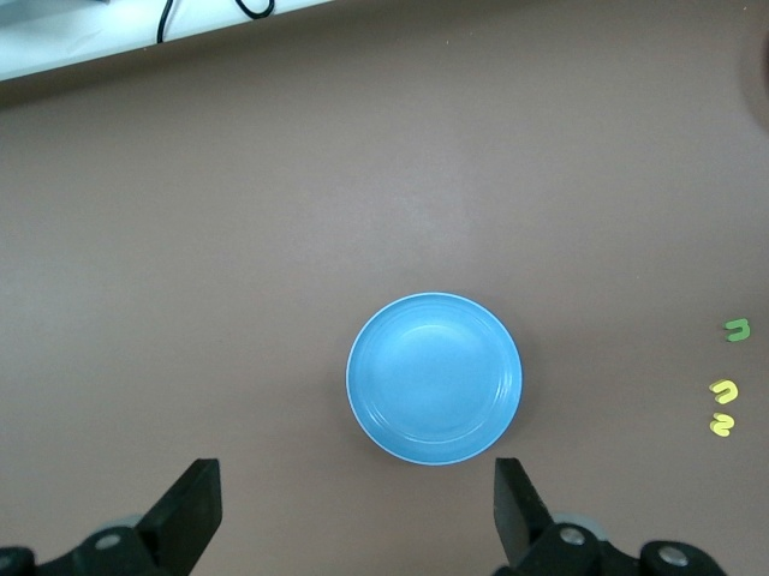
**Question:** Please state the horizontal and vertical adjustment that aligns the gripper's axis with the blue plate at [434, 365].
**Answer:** 6.3 cm to the right, then 5.5 cm down.

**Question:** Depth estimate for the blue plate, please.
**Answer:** Approximately 54.3 cm.

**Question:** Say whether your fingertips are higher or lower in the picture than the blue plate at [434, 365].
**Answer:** Lower.

